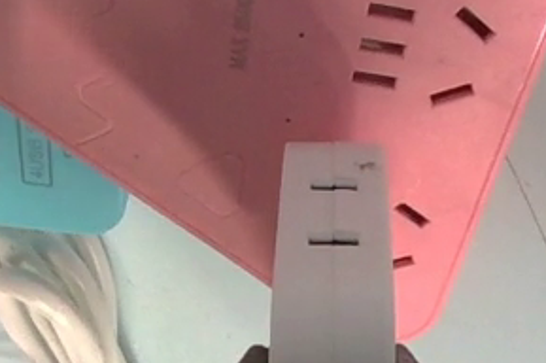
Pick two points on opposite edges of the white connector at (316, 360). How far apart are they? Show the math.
Physical size ≈ 1.7 cm
Endpoints: (269, 360), (393, 360)
Size in pixels = 393 - 269 = 124 px
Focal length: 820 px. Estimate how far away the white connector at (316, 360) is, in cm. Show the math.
Distance from the camera = focal length × physical size / size in pixels = 820 × 1.7 / 124 = 11.2 cm
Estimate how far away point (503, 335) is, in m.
0.213
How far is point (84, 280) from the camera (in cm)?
23.1
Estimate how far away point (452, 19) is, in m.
0.128
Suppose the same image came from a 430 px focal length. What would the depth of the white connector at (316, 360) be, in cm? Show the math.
Distance from the camera = focal length × physical size / size in pixels = 430 × 1.7 / 124 = 5.9 cm
